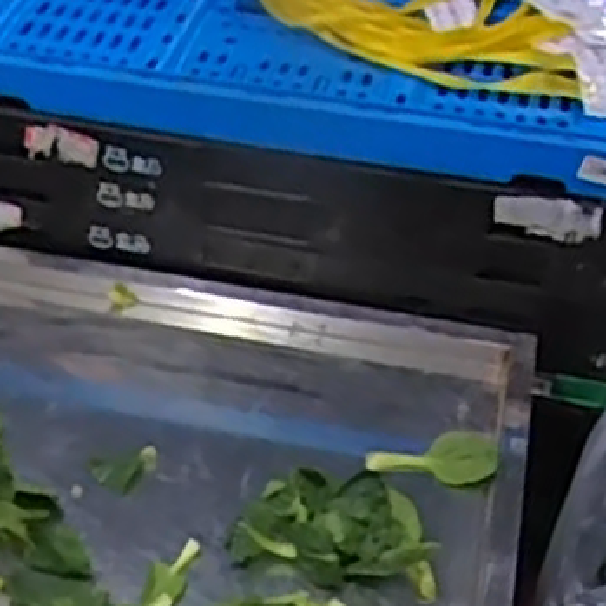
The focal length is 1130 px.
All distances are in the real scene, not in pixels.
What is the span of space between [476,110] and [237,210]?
0.19 m

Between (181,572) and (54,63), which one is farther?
(54,63)

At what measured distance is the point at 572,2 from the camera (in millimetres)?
876

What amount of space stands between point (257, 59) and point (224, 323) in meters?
0.20

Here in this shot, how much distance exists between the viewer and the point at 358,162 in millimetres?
798

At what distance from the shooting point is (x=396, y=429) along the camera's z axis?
3.053ft

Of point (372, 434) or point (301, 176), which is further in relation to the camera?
point (372, 434)

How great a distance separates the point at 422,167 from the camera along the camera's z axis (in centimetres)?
79.0

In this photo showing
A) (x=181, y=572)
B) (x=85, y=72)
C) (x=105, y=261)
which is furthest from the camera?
(x=105, y=261)

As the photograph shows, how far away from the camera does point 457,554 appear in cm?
72.4

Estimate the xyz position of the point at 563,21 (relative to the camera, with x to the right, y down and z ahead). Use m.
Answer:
(0.190, -0.205, 0.853)

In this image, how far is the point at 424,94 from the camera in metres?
0.80

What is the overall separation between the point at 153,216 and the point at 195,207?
0.04 metres

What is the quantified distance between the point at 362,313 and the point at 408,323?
1.43 inches

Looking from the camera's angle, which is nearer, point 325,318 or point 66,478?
point 66,478

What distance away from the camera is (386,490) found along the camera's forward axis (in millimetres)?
735

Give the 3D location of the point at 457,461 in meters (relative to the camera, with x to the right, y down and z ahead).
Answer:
(0.105, 0.108, 0.772)

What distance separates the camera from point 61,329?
2.991 ft

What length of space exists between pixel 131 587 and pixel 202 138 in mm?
320

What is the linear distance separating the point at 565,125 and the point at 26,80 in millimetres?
377

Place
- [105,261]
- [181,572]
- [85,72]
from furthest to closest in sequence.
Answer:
[105,261] > [85,72] > [181,572]

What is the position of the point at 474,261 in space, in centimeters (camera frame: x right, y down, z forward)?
(12.3, -2.9, 82.4)

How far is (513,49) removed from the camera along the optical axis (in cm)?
82.7
